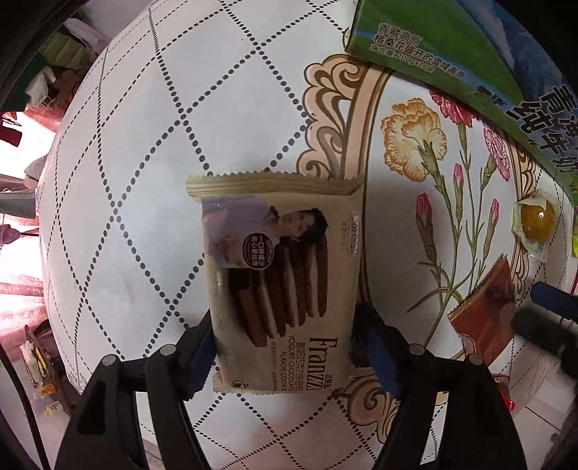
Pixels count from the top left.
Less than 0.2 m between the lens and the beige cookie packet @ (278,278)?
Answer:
Yep.
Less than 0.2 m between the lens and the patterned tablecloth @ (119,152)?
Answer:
Yep.
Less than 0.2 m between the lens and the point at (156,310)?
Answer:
Yep.
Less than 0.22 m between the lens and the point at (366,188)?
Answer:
Yep.
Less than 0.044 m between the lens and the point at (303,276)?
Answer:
Nope.
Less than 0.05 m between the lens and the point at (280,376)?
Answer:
Nope.
